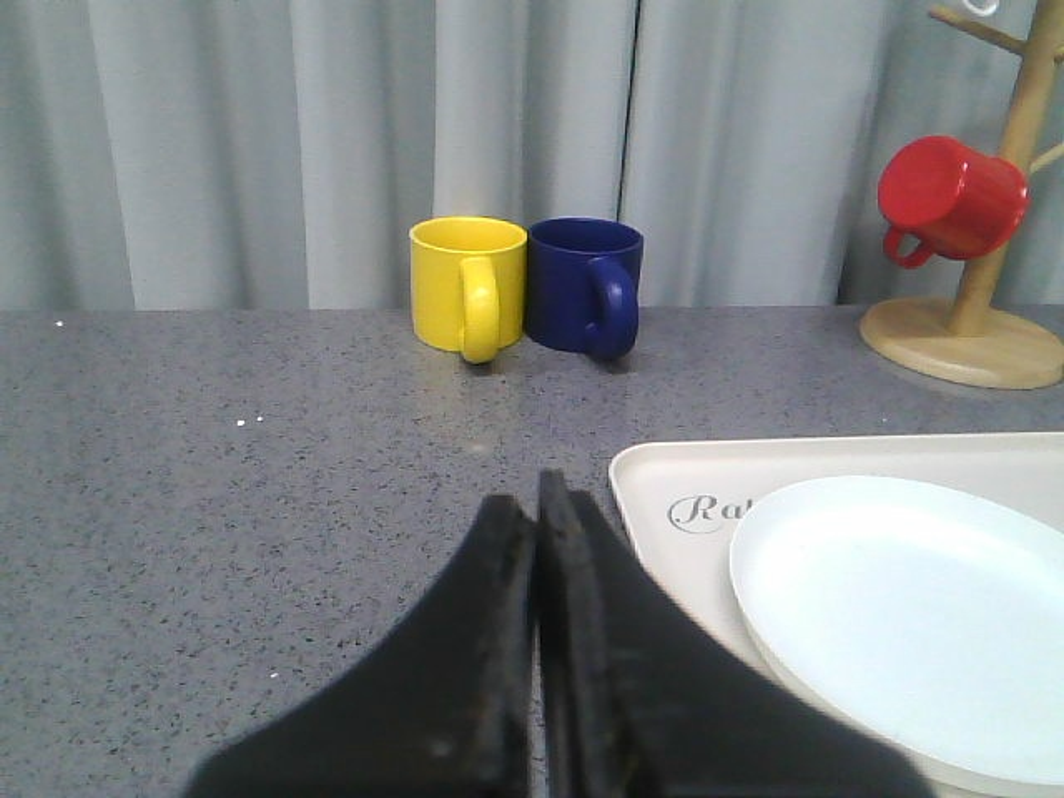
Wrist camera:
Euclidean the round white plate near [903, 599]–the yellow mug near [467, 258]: 344mm
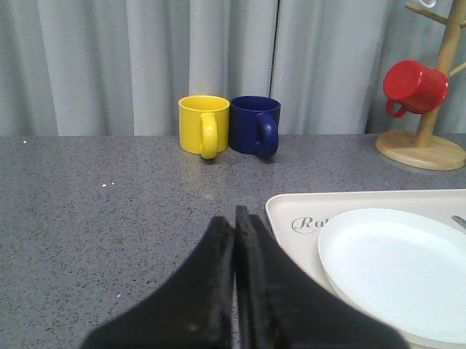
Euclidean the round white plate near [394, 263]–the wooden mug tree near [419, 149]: 324mm
